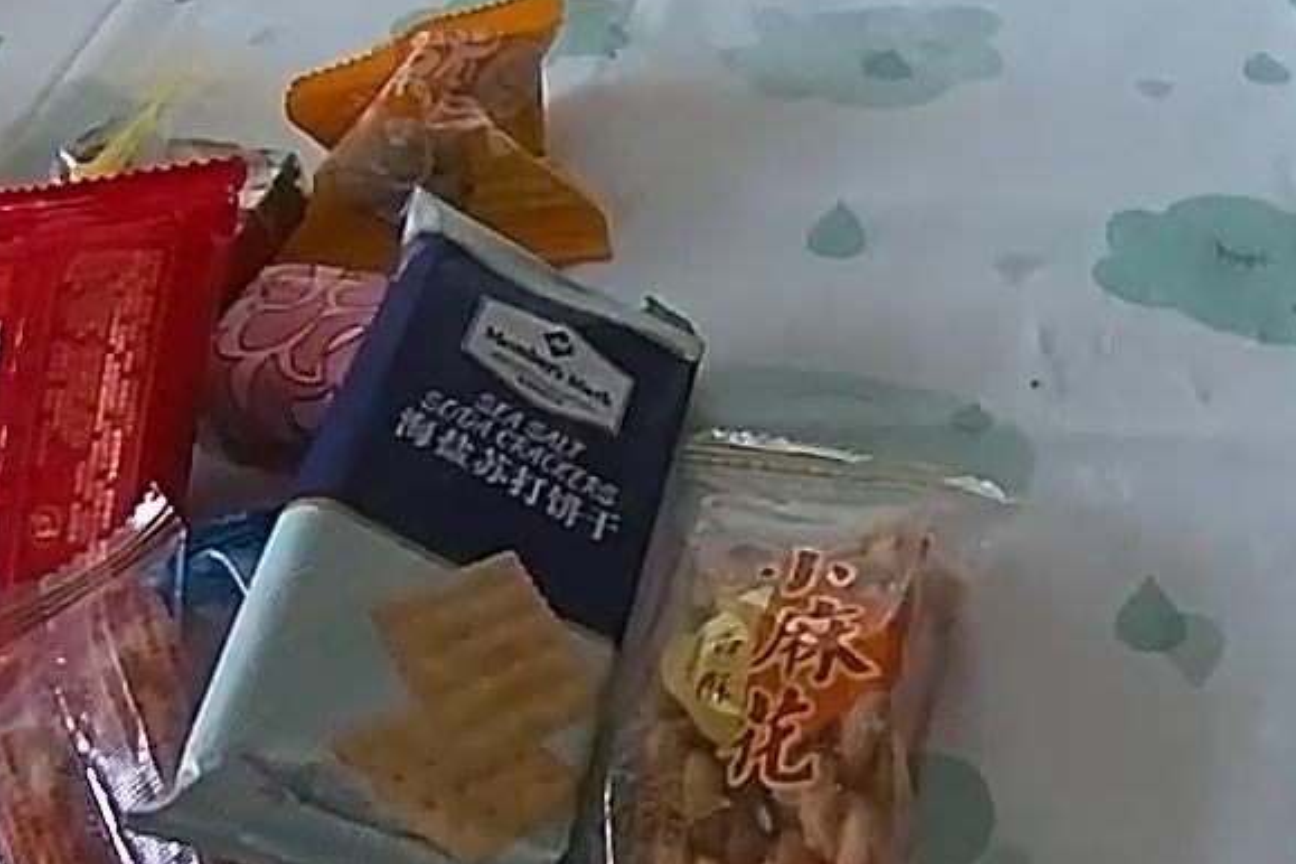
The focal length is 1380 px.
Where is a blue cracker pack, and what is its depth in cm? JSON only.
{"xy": [406, 697], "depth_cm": 18.0}
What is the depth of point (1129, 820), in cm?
19.7
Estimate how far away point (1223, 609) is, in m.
0.22
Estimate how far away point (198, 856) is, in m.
0.17
